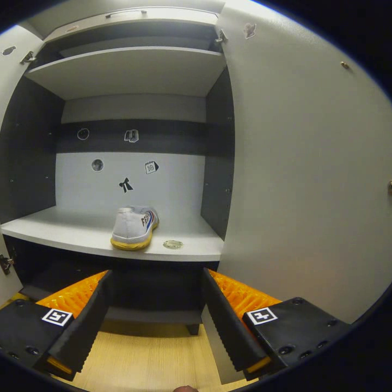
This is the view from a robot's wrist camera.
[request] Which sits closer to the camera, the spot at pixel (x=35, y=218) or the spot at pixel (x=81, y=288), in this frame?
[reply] spot at pixel (x=81, y=288)
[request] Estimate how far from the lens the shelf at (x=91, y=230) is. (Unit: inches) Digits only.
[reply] 12.2
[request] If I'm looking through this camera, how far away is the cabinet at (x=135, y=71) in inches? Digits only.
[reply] 12.4
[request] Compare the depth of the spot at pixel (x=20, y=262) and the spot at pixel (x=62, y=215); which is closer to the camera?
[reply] spot at pixel (x=20, y=262)
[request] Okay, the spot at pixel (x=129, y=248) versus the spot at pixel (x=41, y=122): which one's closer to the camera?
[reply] spot at pixel (x=129, y=248)
